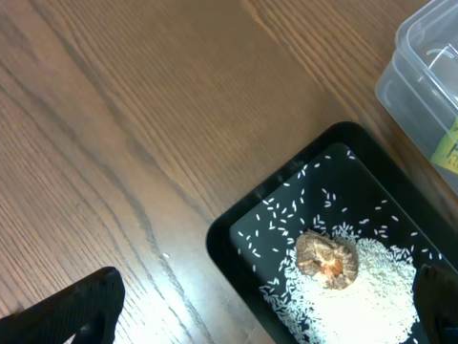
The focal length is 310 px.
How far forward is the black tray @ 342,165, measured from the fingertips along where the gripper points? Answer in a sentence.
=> The remaining forward travel before the fingers are even with the black tray @ 342,165 is 22.9 cm.
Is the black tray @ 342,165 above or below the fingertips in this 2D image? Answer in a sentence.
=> The black tray @ 342,165 appears above the fingertips in the 2D image.
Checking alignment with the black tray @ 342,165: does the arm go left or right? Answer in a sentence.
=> From the hand's current position, the black tray @ 342,165 is to the right.
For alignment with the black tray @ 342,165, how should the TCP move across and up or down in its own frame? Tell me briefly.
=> The gripper should go 7.7 cm right and 6.7 cm down.
